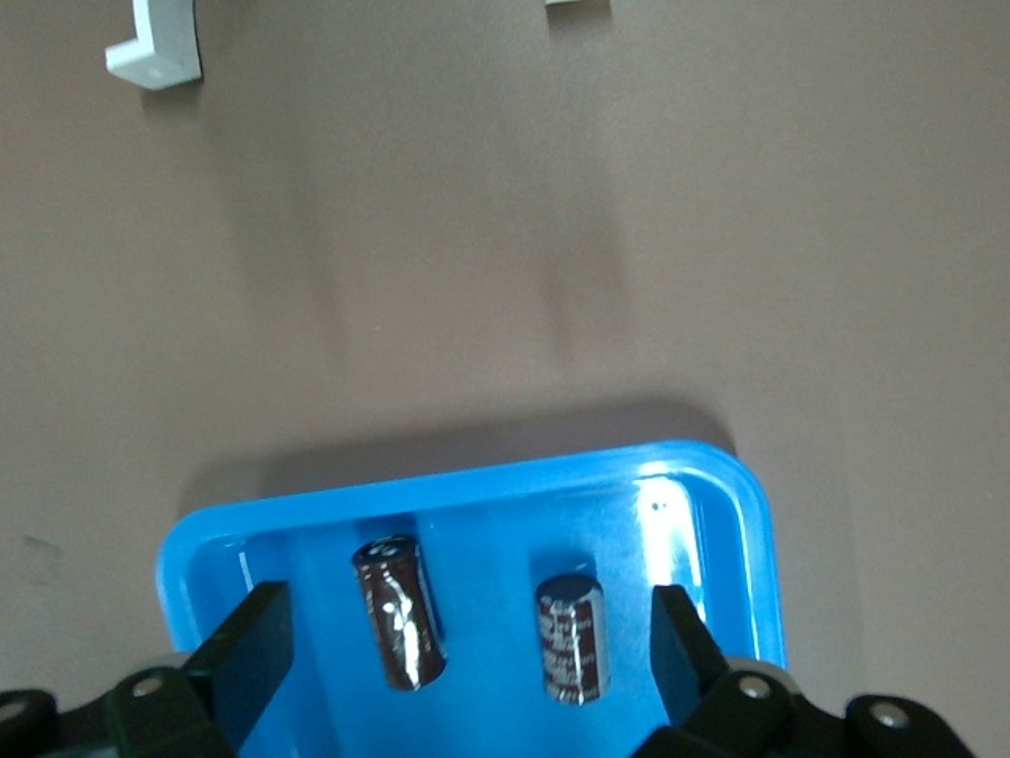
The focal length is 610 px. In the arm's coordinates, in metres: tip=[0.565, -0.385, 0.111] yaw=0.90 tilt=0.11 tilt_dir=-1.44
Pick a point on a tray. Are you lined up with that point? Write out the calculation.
Tray: at (639, 517)
Spot straight below the gripper: (500, 505)
Gap right in the picture ≈ 0.060 m
Gap up in the picture ≈ -0.016 m
Picture right, in the arm's axes = (cos(yaw), sin(yaw)) = (cos(0.90), sin(0.90)) = (0.622, 0.783)
Picture up, in the arm's axes = (-sin(yaw), cos(yaw)) = (-0.783, 0.622)
Move = gap right × picture right + gap up × picture up = 0.060 × (0.622, 0.783) + (-0.016) × (-0.783, 0.622) = (0.050, 0.037) m
Goal = tip + move = (0.565, -0.385) + (0.050, 0.037) = (0.615, -0.348) m
Distance to move = √(0.050² + 0.037²) = 0.062 m
Lined up (within 0.02 m)? 0.062 ≥ 0.02, so no
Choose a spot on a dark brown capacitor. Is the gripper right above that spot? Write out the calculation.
Dark brown capacitor: at (570, 600)
Spot straight below the gripper: (500, 505)
Gap right in the picture ≈ 0.028 m
Gap up in the picture ≈ -0.043 m
Picture right, in the arm's axes = (cos(yaw), sin(yaw)) = (cos(0.90), sin(0.90)) = (0.622, 0.783)
Picture up, in the arm's axes = (-sin(yaw), cos(yaw)) = (-0.783, 0.622)
Move = gap right × picture right + gap up × picture up = 0.028 × (0.622, 0.783) + (-0.043) × (-0.783, 0.622) = (0.051, -0.005) m
Goal = tip + move = (0.565, -0.385) + (0.051, -0.005) = (0.616, -0.390) m
Distance to move = √(0.051² + (-0.005)²) = 0.051 m
Lined up (within 0.02 m)? 0.051 ≥ 0.02, so no
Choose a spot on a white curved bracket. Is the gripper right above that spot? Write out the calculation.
White curved bracket: at (160, 59)
Spot straight below the gripper: (500, 505)
Gap right in the picture ≈ -0.132 m
Gap up in the picture ≈ 0.179 m
Picture right, in the arm's axes = (cos(yaw), sin(yaw)) = (cos(0.90), sin(0.90)) = (0.622, 0.783)
Picture up, in the arm's axes = (-sin(yaw), cos(yaw)) = (-0.783, 0.622)
Move = gap right × picture right + gap up × picture up = -0.132 × (0.622, 0.783) + 0.179 × (-0.783, 0.622) = (-0.222, 0.008) m
Goal = tip + move = (0.565, -0.385) + (-0.222, 0.008) = (0.343, -0.377) m
Distance to move = √((-0.222)² + 0.008²) = 0.222 m
Lined up (within 0.02 m)? 0.222 ≥ 0.02, so no
